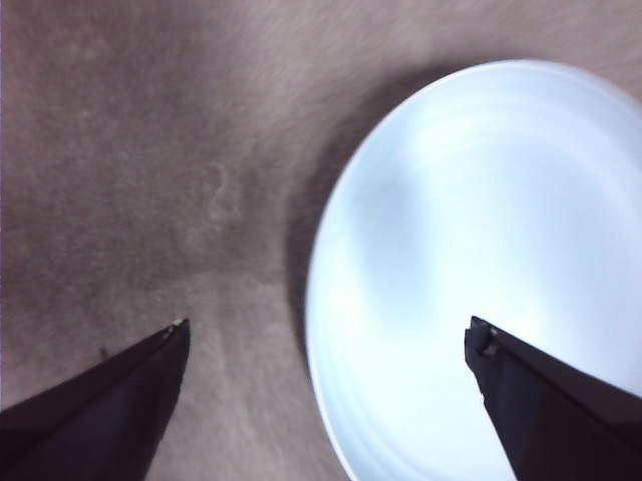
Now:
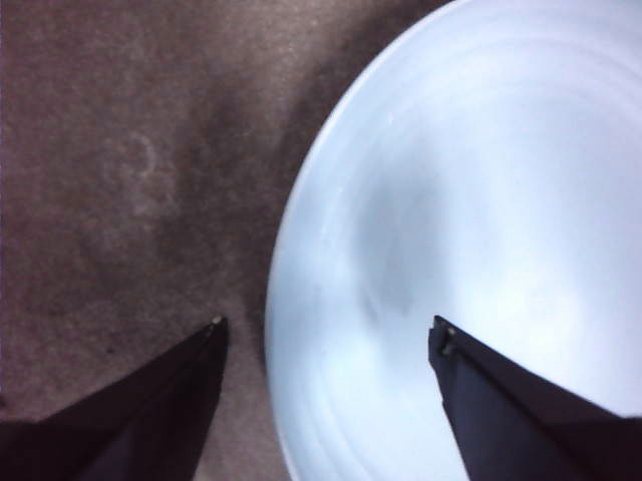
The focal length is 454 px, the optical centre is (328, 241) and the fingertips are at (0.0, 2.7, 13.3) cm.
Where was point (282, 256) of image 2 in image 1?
[316, 253]
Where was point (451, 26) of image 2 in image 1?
[440, 95]
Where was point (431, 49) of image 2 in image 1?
[425, 112]
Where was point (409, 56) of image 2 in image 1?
[409, 116]
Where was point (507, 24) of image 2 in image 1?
[481, 94]
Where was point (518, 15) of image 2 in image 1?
[489, 88]
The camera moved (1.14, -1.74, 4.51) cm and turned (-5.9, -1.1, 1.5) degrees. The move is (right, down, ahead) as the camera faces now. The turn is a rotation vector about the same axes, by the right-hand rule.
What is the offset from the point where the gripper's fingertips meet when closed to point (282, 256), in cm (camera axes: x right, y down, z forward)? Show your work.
Same point in image 1: (316, 253)
Lens distortion: small
Without the rotation = (316, 253) rotated by (5.9, 1.1, -1.5) degrees = (324, 206)
Disparity in y = 206 - 256 = -50 px
Pixels from centre = 206 - 241 = -35 px
Depth = (focal length · move down - pixels from centre · move ahead) / disparity = (454 · (-1.74) - (-35) · 4.51) / (-50) = (-789.96 - (-157.85)) / (-50) = -632.11 / (-50) = 12.6 cm
Right of the camera = (x - centre x) · depth / focal length = (282 - 328) · 12.6 / 454 = -1.3 cm
Down from the camera = (y - centre y) · depth / focal length = (256 - 241) · 12.6 / 454 = 0.4 cm
From the fingertips = (right, down, depth) - fingertips = (-1.3, 0.4, 12.6) - (0.0, 2.7, 13.3) = (-1.3, -2.3, -0.7) cm
Is that point where the fingertips would close? no
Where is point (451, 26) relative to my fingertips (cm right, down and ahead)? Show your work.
Same point in image 1: (440, 95)
Lens distortion: small
Without the rotation = (440, 95) rotated by (5.9, 1.1, -1.5) degrees = (449, 37)
Disparity in y = 37 - 26 = 11 px
Pixels from centre = 37 - 241 = -204 px
Depth = (focal length · move down - pixels from centre · move ahead) / disparity = (454 · (-1.74) - (-204) · 4.51) / 11 = (-789.96 - (-920.04)) / 11 = 130.08 / 11 = 11.8 cm
Right of the camera = (x - centre x) · depth / focal length = (451 - 328) · 11.8 / 454 = 3.2 cm
Down from the camera = (y - centre y) · depth / focal length = (26 - 241) · 11.8 / 454 = -5.6 cm
From the fingertips = (right, down, depth) - fingertips = (3.2, -5.6, 11.8) - (0.0, 2.7, 13.3) = (3.2, -8.3, -1.5) cm
Is that point where the fingertips would close? no
